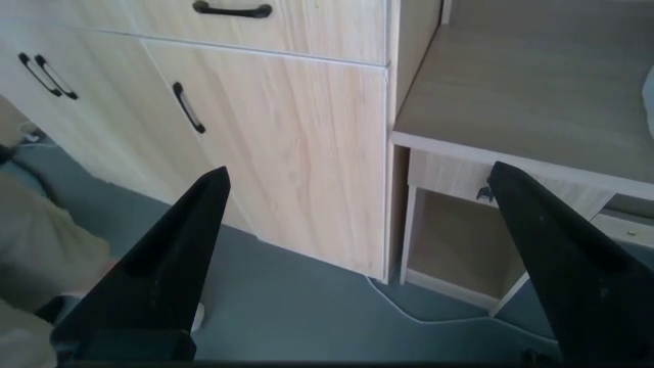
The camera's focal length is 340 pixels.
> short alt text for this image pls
Gripper view of light wood furniture indoors
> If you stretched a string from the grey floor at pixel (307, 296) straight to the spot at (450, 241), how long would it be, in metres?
approximately 0.477 m
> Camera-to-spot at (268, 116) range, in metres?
approximately 0.589 m
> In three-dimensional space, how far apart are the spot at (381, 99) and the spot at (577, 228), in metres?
approximately 0.399 m
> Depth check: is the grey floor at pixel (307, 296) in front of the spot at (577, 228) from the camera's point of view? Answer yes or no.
no
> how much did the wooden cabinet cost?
can't tell from a photo
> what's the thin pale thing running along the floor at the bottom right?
a cable
